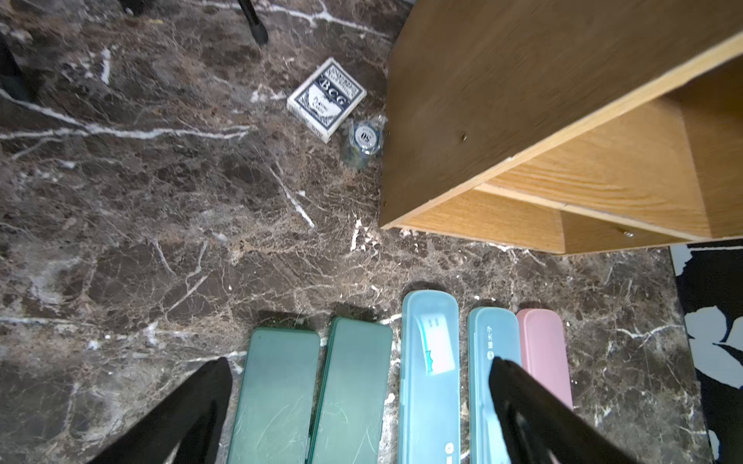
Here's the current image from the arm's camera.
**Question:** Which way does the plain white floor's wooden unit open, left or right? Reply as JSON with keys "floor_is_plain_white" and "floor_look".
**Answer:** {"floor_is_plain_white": false, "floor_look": "dark brown marble pattern with white veins"}

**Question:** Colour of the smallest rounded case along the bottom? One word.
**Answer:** Pink

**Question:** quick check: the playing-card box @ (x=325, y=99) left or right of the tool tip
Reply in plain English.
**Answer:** Left, that's it.

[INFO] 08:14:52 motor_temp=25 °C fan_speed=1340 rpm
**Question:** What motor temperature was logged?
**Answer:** 25 °C

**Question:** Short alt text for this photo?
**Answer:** Cases and a wooden shelf on dark marble

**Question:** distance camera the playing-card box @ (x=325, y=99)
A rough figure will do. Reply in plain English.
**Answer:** 34 centimeters or so.

